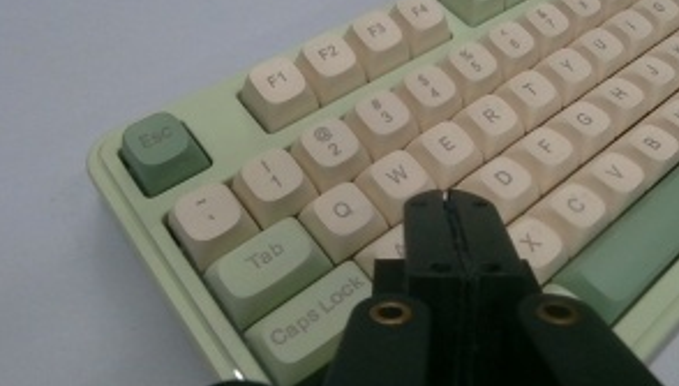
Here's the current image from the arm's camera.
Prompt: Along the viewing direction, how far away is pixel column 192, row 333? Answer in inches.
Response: 4.8

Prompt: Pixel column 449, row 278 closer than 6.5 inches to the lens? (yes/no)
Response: yes

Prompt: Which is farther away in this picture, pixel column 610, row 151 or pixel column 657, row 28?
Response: pixel column 657, row 28

